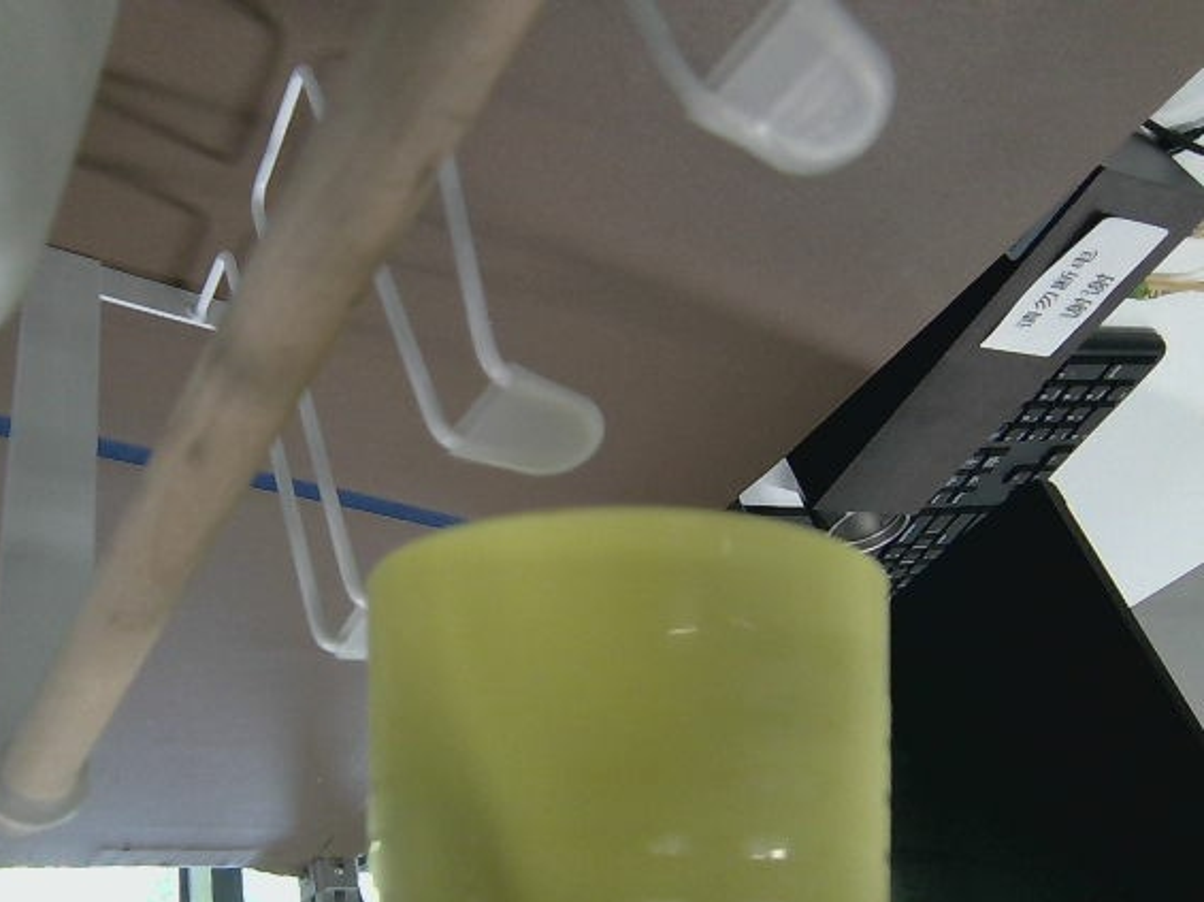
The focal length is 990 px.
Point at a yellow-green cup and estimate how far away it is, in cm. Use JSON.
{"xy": [629, 768], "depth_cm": 9.8}
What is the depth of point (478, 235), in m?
0.325
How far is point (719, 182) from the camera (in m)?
0.329
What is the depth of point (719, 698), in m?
0.100
